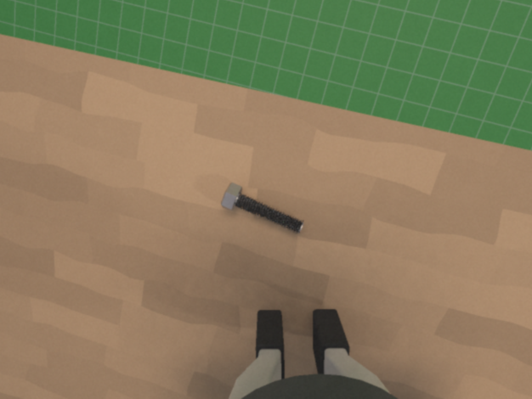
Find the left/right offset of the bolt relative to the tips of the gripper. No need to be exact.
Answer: Left: 16 mm
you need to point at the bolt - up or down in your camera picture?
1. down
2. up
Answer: 2
